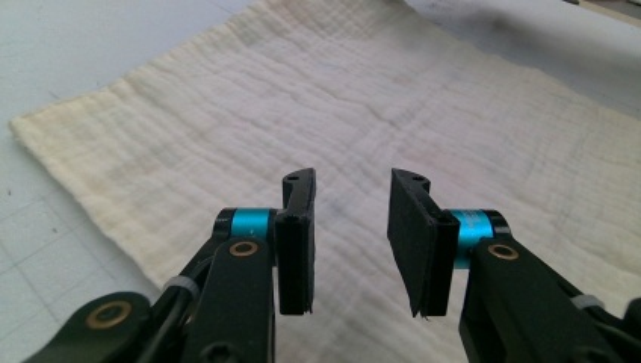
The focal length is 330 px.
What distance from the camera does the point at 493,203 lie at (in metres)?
0.169

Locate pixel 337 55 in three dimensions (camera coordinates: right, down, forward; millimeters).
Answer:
(14, -95, 248)

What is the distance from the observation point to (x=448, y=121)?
0.689 ft

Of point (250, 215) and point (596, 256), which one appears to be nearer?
point (250, 215)

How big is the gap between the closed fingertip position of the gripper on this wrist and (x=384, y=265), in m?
0.042

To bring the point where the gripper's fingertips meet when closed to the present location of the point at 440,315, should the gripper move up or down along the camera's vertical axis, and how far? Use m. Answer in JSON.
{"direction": "down", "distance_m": 0.026}

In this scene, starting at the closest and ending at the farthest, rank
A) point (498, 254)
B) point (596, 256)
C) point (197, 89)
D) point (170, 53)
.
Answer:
point (498, 254) → point (596, 256) → point (197, 89) → point (170, 53)

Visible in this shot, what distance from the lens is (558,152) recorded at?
203 mm

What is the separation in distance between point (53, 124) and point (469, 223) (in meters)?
0.199

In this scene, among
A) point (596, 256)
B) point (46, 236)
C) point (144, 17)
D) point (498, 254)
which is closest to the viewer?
point (498, 254)

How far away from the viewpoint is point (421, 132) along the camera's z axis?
0.200 meters

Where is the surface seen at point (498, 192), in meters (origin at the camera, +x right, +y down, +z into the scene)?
(0.095, 0.007, 0.174)

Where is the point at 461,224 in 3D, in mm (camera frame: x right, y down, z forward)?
(35, 11, 81)

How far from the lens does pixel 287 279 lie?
73mm

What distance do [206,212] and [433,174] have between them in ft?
0.385

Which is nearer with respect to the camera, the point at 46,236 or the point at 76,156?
the point at 46,236

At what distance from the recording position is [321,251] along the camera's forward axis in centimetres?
13.8

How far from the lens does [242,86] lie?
8.14 inches

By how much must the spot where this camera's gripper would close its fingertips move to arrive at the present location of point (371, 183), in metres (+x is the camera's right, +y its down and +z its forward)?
(0.016, -0.005, 0.054)

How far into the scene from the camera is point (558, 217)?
6.61 inches

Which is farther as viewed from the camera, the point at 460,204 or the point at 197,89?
the point at 197,89

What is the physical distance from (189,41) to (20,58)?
0.100m

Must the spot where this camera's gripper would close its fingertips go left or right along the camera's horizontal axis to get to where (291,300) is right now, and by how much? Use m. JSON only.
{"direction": "left", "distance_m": 0.017}

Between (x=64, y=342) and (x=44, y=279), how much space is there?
9.6cm

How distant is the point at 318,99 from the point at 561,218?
0.494ft

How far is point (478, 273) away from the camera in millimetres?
70

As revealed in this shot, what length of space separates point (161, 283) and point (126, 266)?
0.016 metres
